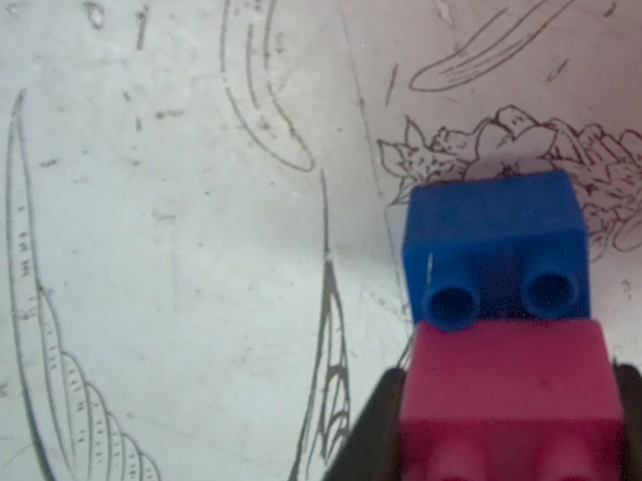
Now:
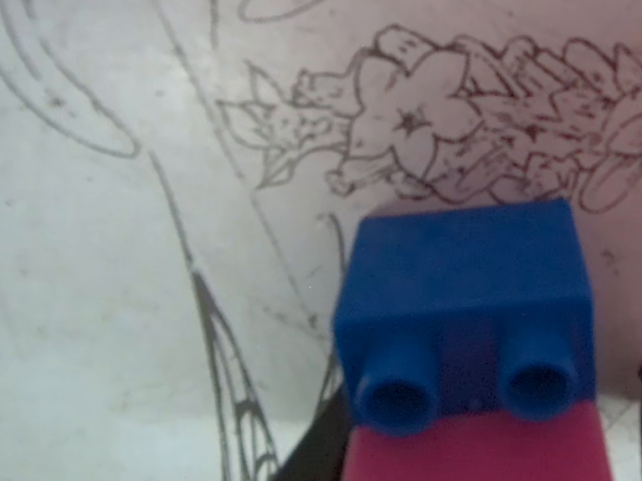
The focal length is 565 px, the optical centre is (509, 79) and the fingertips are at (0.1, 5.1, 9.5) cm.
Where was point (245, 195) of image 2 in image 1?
[380, 208]
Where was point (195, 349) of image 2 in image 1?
[311, 320]
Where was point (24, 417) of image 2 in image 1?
[162, 359]
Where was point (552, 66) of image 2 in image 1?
[611, 146]
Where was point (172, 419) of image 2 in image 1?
[277, 374]
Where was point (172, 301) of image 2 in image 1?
[304, 281]
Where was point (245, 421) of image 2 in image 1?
[333, 382]
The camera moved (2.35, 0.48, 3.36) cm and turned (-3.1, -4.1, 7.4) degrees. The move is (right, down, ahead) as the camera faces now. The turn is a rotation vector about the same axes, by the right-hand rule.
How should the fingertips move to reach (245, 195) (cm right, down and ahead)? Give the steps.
Match in image 1: (380, 208)
Lens distortion: small
With the camera's turn undone = (380, 208) rotated by (3.1, 4.1, -7.4) degrees = (438, 187)
Shift in x = 438 - 245 = 193 px
Pixels from centre = 438 - 509 = -71 px
Depth = (focal length * move right - pixels from centre * move ahead) / shift = (565 * 2.35 - (-71) * 3.36) / 193 = (1327.75 - (-238.56)) / 193 = 1566.31 / 193 = 8.1 cm
Right of the camera = (x - centre x) * depth / focal length = (245 - 509) * 8.1 / 565 = -3.8 cm
Down from the camera = (y - centre y) * depth / focal length = (195 - 79) * 8.1 / 565 = 1.7 cm
From the fingertips = (right, down, depth) - fingertips = (-3.8, 1.7, 8.1) - (0.1, 5.1, 9.5) = (-3.9, -3.4, -1.4) cm
Is that point where the fingertips would close? no
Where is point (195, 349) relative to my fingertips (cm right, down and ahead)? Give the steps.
Match in image 1: (311, 320)
Lens distortion: small
With the camera's turn undone = (311, 320) rotated by (3.1, 4.1, -7.4) degrees = (388, 300)
Shift in x = 388 - 195 = 193 px
Pixels from centre = 388 - 509 = -121 px
Depth = (focal length * move right - pixels from centre * move ahead) / shift = (565 * 2.35 - (-121) * 3.36) / 193 = (1327.75 - (-406.56)) / 193 = 1734.31 / 193 = 9.0 cm
Right of the camera ~ -5.0 cm
Down from the camera ~ 4.0 cm
From the fingertips = (right, down, depth) - fingertips = (-5.0, 4.0, 9.0) - (0.1, 5.1, 9.5) = (-5.1, -1.1, -0.5) cm
Is that point where the fingertips would close? no
